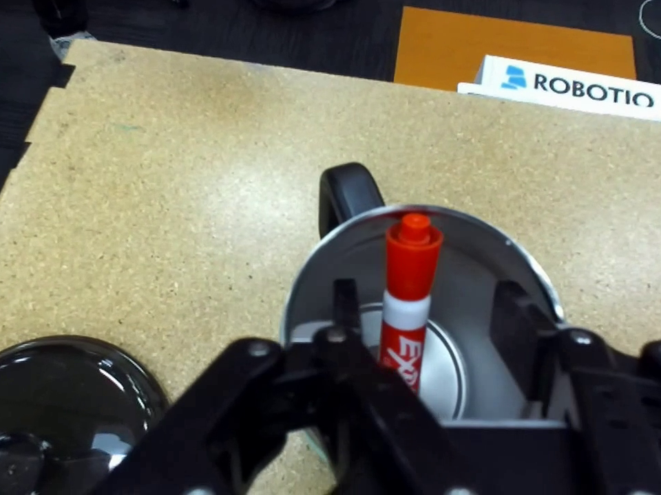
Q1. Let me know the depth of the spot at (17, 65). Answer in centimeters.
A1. 131.2

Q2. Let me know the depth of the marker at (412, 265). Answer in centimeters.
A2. 16.4

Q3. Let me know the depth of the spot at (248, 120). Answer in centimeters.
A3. 31.1

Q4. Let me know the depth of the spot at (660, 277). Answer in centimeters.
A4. 28.0

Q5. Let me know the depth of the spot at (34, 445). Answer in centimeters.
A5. 21.6

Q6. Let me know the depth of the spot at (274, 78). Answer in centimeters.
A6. 32.3

